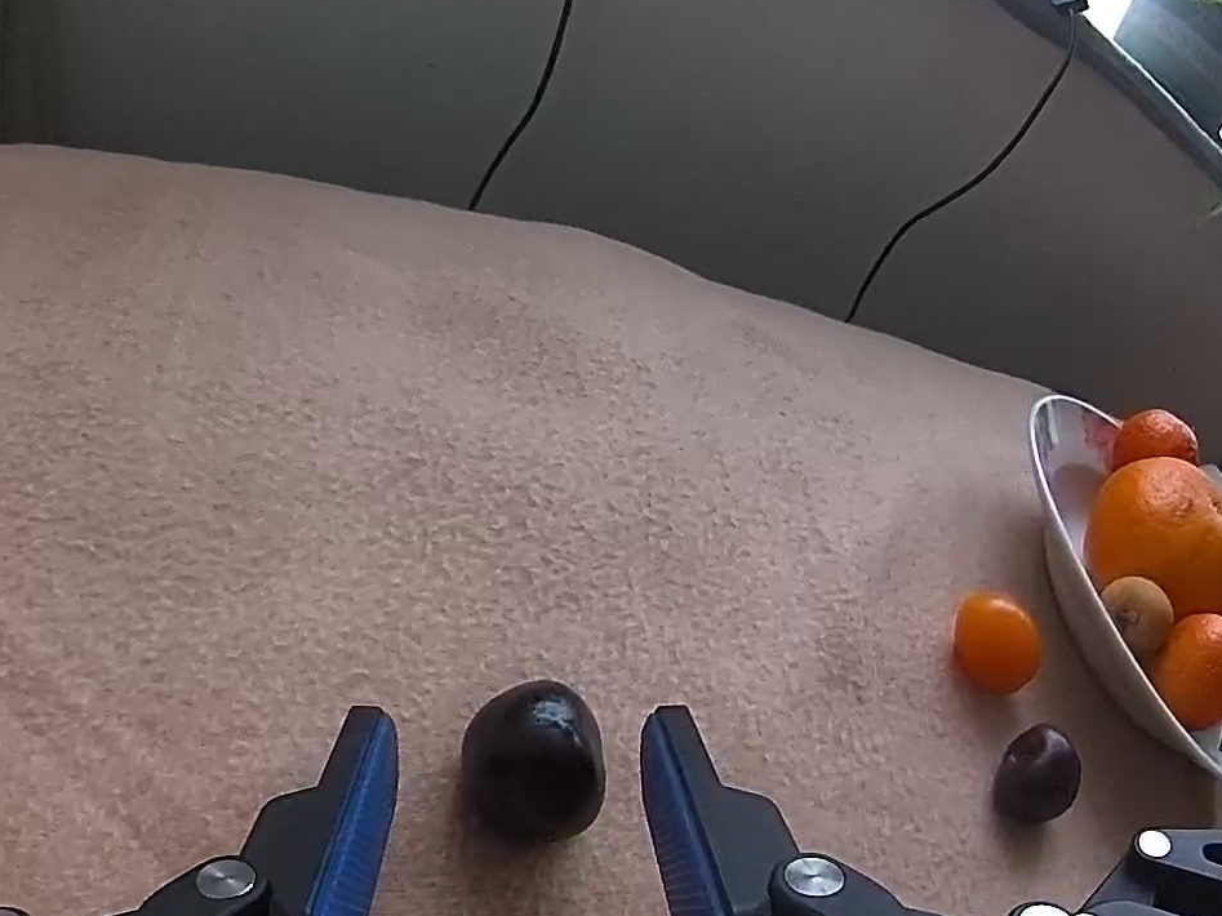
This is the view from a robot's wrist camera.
Could the gripper sweep through the whole right half of the photo and hit the part of the white plate seen at <1076, 426>? Return JSON. -> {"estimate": "yes"}
Is a left pan the correct fix for the white plate seen at <1076, 426> being off-centre? Return JSON. -> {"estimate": "no"}
